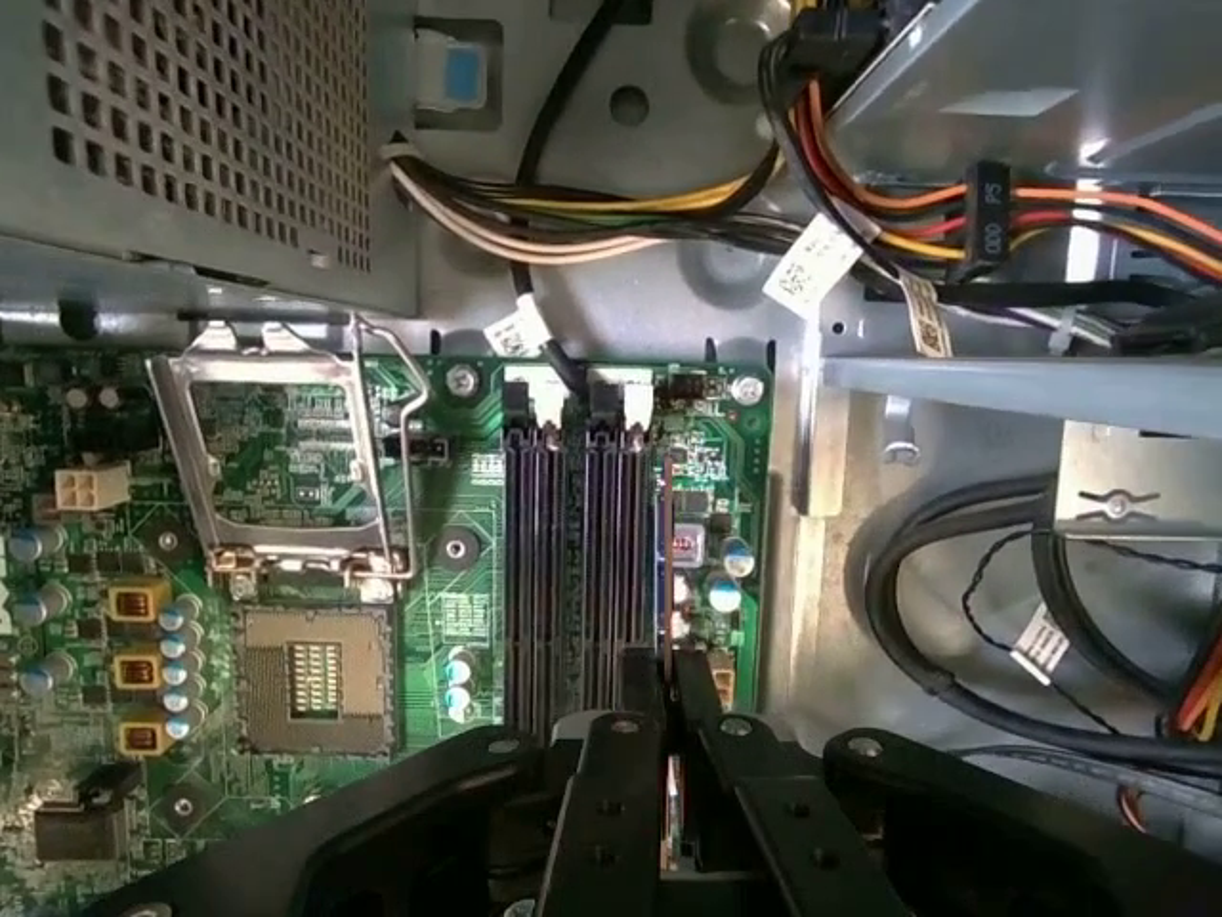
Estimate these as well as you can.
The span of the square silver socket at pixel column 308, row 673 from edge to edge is 1.6 in.
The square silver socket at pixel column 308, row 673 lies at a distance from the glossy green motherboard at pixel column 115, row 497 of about 2.6 in.
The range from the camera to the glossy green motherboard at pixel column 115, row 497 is 7.4 in.
